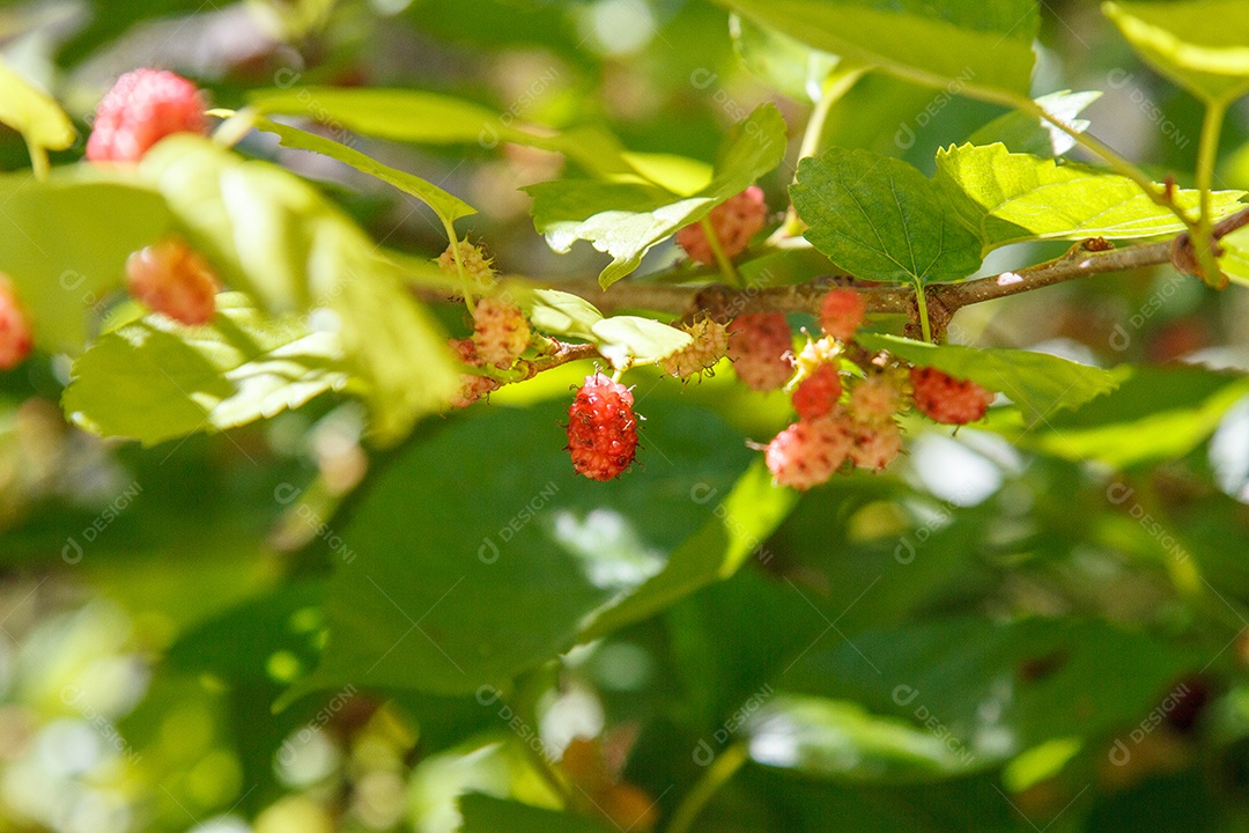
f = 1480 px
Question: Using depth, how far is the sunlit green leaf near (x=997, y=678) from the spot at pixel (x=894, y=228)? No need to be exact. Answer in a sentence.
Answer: The actual distance between the sunlit green leaf near (x=997, y=678) and the spot at pixel (x=894, y=228) is close to 136 mm.

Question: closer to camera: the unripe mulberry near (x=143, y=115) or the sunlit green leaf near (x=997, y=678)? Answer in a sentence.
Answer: The nearer to the camera, of the unripe mulberry near (x=143, y=115) and the sunlit green leaf near (x=997, y=678), is the unripe mulberry.

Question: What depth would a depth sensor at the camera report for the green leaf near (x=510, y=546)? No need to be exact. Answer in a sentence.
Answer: In camera coordinates, the green leaf near (x=510, y=546) has a depth of 322 mm.

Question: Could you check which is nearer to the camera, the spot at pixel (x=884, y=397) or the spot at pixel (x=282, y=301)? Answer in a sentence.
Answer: In the depth comparison of the spot at pixel (x=884, y=397) and the spot at pixel (x=282, y=301), the closer one is the spot at pixel (x=282, y=301).

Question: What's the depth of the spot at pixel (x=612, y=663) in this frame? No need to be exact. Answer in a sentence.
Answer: The image puts the spot at pixel (x=612, y=663) at a depth of 426 mm.

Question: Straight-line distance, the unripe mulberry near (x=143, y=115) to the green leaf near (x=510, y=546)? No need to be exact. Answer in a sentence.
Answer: Measured in 3D, the distance from the unripe mulberry near (x=143, y=115) to the green leaf near (x=510, y=546) is 128 mm.

